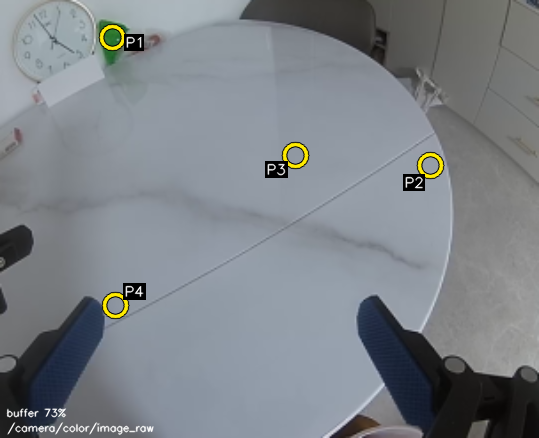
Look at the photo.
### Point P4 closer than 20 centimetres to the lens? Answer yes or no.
no

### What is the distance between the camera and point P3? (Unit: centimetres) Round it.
49

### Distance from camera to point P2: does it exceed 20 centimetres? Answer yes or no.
yes

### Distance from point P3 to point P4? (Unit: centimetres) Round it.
35

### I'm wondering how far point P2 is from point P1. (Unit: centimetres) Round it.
87

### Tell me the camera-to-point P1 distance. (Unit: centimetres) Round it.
70

